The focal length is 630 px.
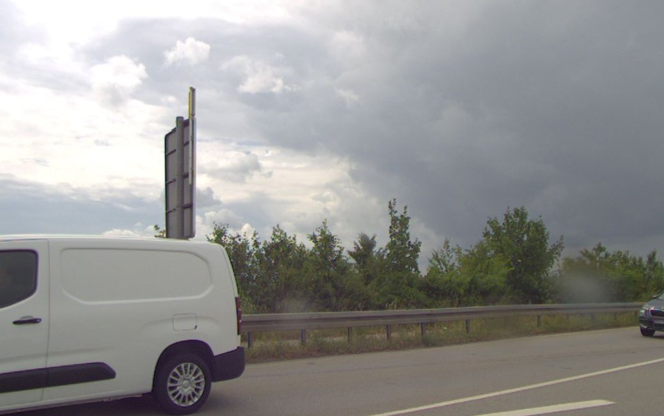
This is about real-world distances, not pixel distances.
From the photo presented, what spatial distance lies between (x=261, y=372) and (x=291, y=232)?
527 inches

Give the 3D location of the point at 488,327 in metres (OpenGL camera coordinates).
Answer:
(4.18, -3.09, -17.02)

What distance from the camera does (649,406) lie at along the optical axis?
764 cm

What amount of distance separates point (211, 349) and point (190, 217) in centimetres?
853

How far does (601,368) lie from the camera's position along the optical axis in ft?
35.6

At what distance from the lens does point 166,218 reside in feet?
53.5

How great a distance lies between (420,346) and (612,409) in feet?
19.8

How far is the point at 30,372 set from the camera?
17.8 feet

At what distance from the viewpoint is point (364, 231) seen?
74.9ft

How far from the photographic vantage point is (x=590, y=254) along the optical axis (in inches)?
1395

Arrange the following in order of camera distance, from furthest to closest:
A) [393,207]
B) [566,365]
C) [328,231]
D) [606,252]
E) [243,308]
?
[606,252], [393,207], [328,231], [566,365], [243,308]

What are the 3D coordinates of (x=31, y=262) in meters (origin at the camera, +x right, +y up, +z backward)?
(-2.79, -0.47, -5.64)

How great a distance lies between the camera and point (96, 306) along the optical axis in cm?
589

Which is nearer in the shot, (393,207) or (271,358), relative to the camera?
(271,358)

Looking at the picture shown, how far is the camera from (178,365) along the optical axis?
21.1 ft

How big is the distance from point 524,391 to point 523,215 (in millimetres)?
22434

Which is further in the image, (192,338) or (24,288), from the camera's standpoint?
(192,338)

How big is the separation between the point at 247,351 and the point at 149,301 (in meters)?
1.39

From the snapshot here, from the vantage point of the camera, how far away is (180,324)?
6.43 meters

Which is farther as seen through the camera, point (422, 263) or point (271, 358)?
point (422, 263)

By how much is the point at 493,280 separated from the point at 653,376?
14.4 metres

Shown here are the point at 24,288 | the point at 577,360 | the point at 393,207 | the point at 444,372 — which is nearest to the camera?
the point at 24,288

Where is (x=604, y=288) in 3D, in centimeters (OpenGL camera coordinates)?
(1372, -394, -3248)
